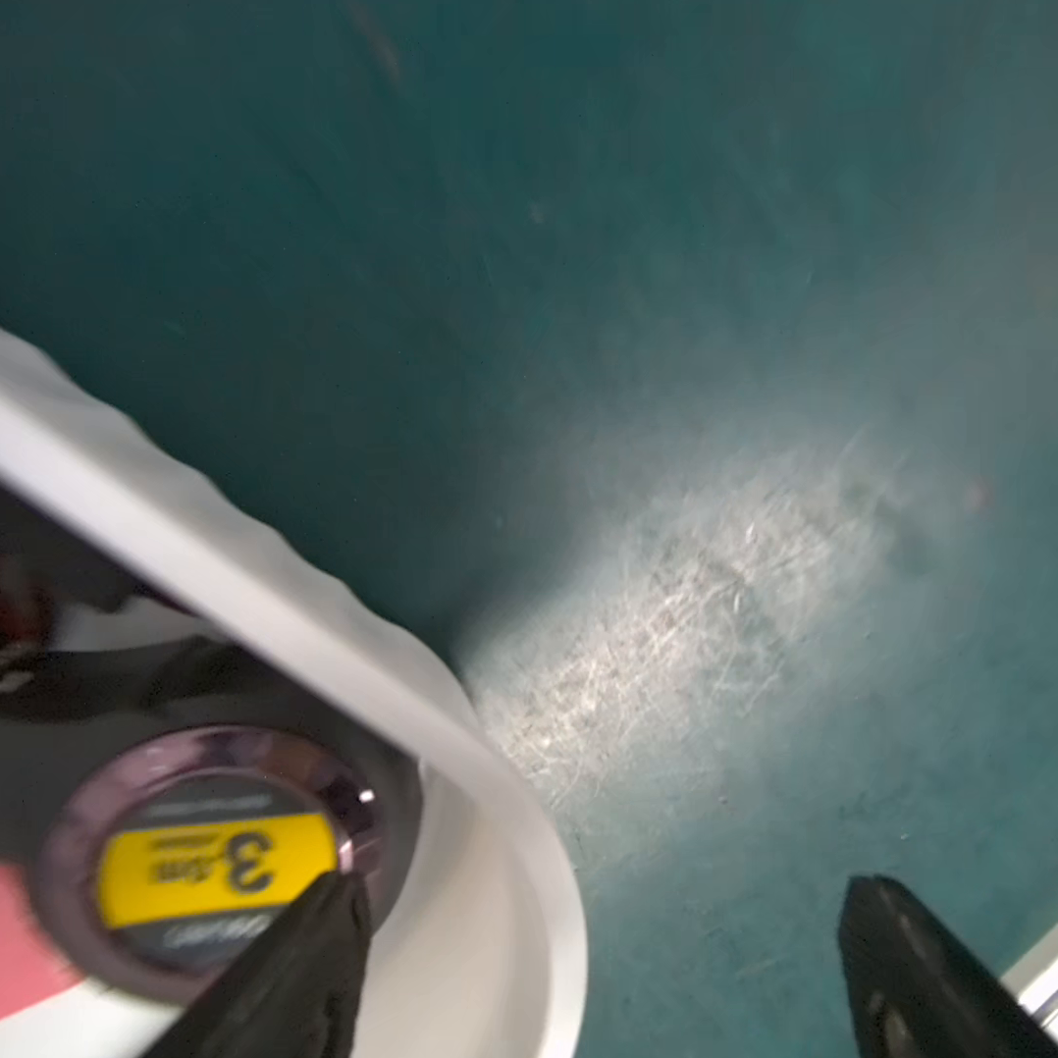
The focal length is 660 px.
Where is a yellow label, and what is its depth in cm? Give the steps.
Location: (248, 862)
Endpoints: (209, 823), (222, 911)
Apparent size = √((222 − 209)² + (911 − 823)²) = 89 px
True size ≈ 1.4 cm
Depth = focal length × true size ÷ apparent size = 660 × 1.4 ÷ 89 = 10.4 cm
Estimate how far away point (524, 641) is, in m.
0.15
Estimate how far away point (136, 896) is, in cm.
10.6
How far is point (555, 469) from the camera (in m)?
0.15
